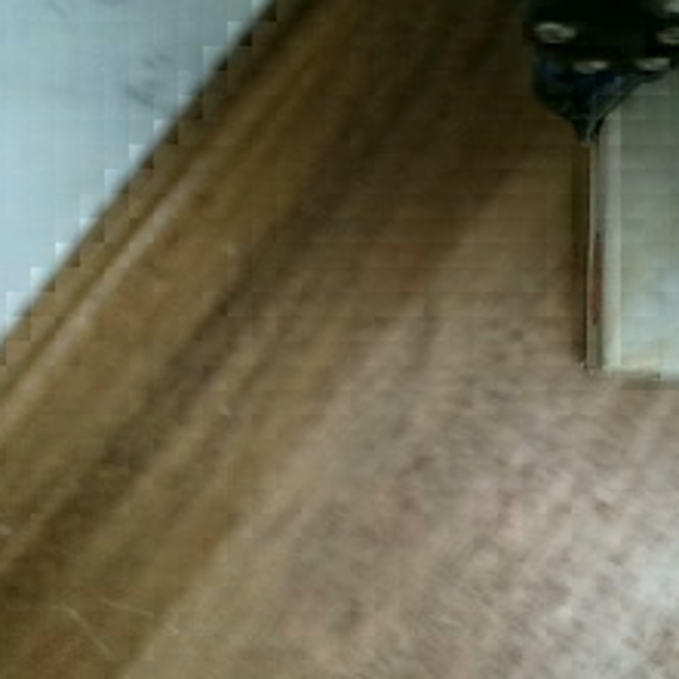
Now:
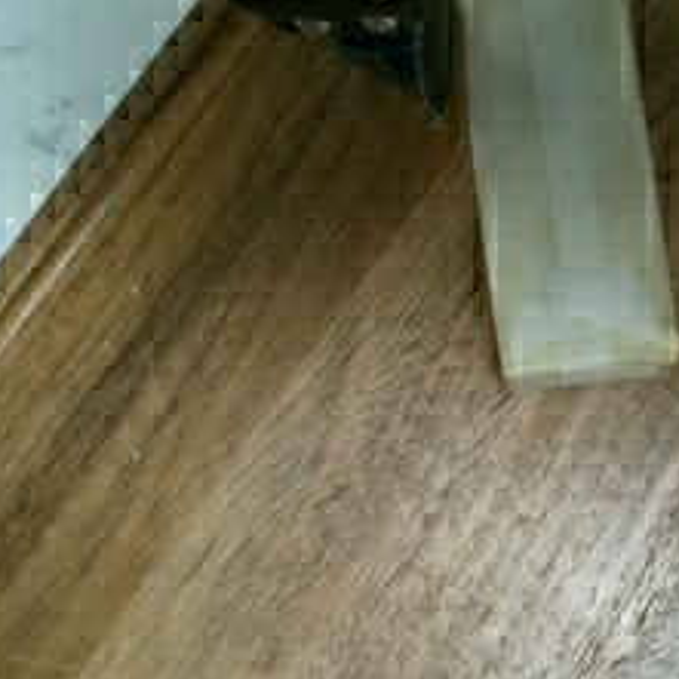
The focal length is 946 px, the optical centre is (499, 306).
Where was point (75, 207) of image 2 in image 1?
[173, 160]
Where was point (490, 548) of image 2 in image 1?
[566, 530]
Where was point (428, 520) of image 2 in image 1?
[506, 498]
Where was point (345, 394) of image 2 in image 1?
[430, 367]
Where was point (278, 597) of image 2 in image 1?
[357, 561]
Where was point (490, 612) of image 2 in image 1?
[565, 595]
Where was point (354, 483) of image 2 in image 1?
[435, 455]
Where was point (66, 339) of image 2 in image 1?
[160, 295]
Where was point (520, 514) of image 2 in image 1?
[598, 499]
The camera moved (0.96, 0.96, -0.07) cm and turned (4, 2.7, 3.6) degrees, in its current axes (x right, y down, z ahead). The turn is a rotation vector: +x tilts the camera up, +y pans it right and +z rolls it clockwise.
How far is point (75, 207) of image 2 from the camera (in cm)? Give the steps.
In image 1: (173, 160)
Lens distortion: small
Corrected for the turn = (173, 160) rotated by (-4, -2.7, -3.6) degrees = (118, 247)
Parallax in x = 118 - 75 = 43 px
Pixels from centre = 118 - 499 = -381 px
Depth = (focal length · move right - pixels from centre · move ahead) / parallax = (946 · 0.96 - (-381) · (-0.07)) / 43 = (908.16 - 26.67) / 43 = 881.49 / 43 = 20.5 cm
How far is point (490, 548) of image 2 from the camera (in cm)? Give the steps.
In image 1: (566, 530)
Lens distortion: small
Corrected for the turn = (566, 530) rotated by (-4, -2.7, -3.6) degrees = (538, 597)
Parallax in y = 597 - 548 = 49 px
Pixels from centre = 597 - 306 = 291 px
Depth = (focal length · move down - pixels from centre · move ahead) / parallax = (946 · 0.96 - 291 · (-0.07)) / 49 = (908.16 - (-20.37)) / 49 = 928.53 / 49 = 18.9 cm
